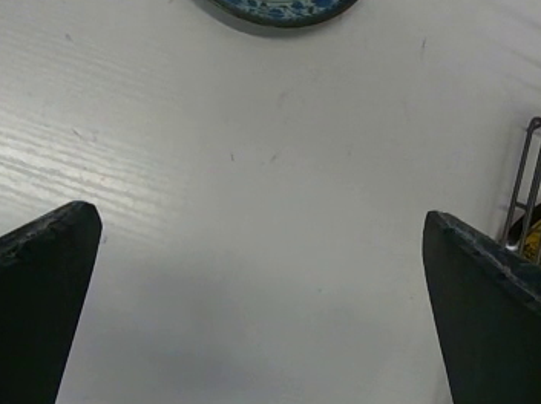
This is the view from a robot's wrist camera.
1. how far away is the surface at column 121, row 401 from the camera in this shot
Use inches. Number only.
13.4
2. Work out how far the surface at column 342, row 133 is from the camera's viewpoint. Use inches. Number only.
15.2
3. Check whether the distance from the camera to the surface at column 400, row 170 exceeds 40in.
no
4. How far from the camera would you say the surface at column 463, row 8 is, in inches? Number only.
16.4
